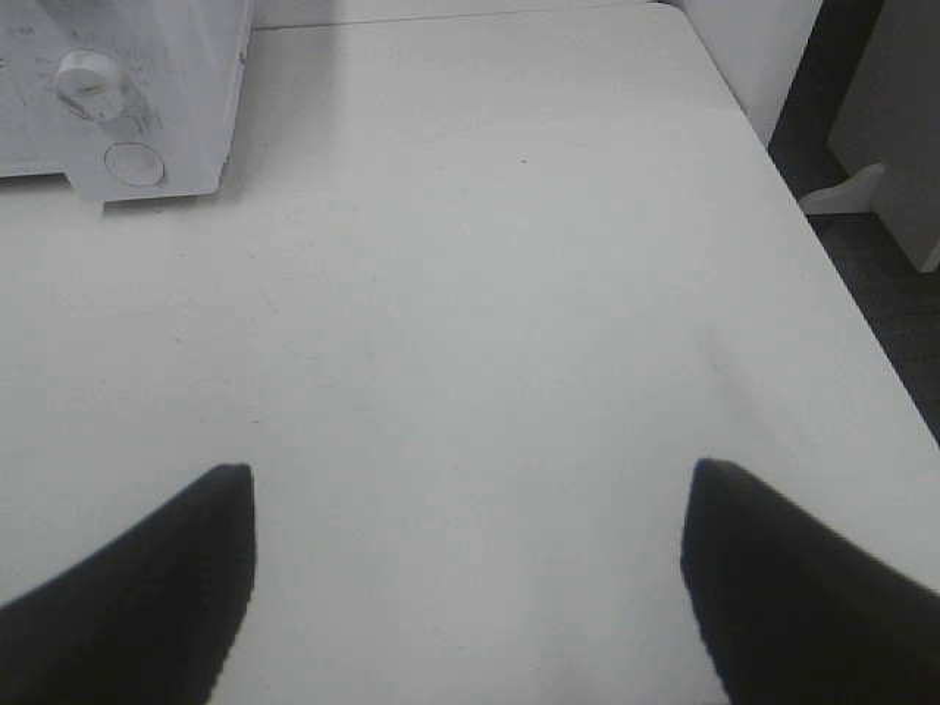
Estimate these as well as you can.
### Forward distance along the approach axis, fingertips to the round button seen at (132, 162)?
384 millimetres

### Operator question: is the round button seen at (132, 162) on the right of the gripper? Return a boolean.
False

